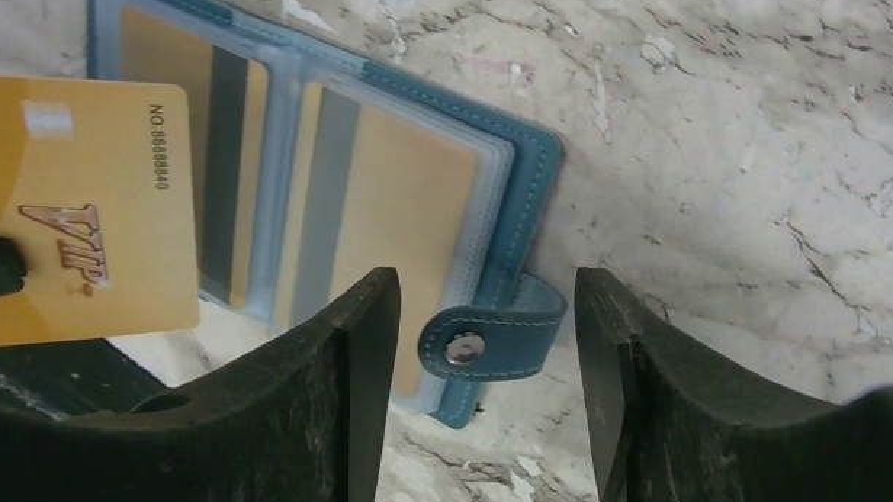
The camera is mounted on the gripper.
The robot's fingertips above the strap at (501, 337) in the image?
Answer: Yes.
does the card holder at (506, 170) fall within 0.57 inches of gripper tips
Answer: No.
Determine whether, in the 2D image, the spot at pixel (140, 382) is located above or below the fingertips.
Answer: Below.
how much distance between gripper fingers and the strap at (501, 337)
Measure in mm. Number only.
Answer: 15
